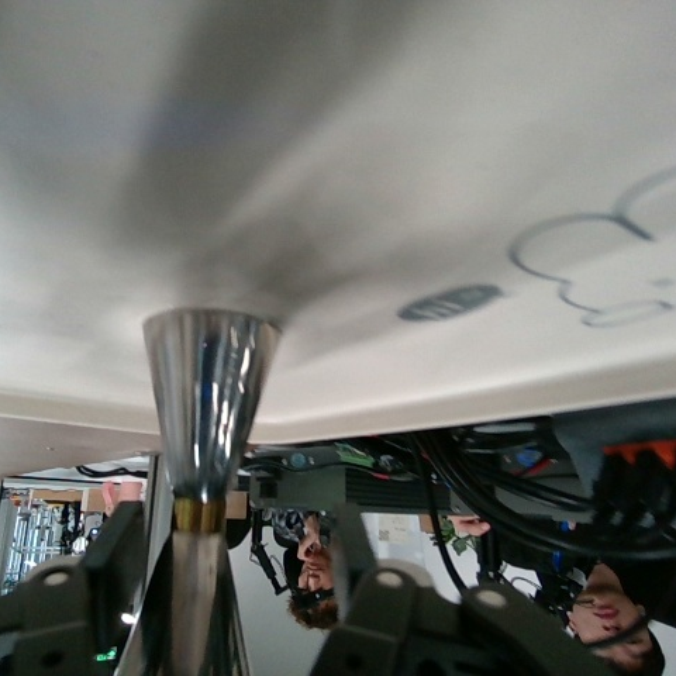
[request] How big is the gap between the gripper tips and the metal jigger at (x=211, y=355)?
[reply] about 2.4 inches
